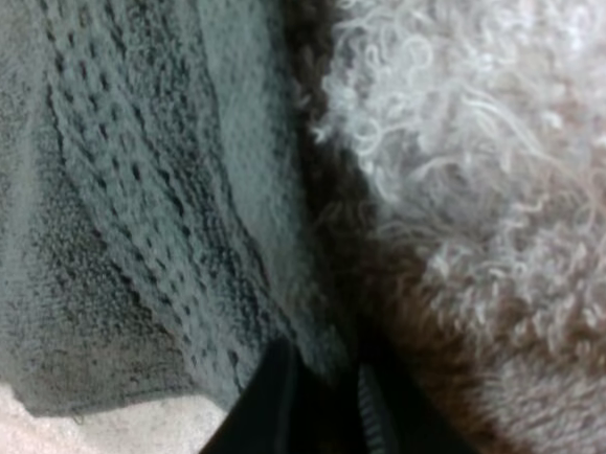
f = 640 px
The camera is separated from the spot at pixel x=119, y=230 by 5.7 inches.
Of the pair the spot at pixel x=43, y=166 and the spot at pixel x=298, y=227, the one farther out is the spot at pixel x=43, y=166.
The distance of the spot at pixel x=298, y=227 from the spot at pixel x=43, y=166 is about 3.0 inches.
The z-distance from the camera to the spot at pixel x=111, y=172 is 5.4 inches.
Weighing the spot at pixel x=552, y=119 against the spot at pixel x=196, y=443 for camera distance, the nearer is the spot at pixel x=552, y=119.
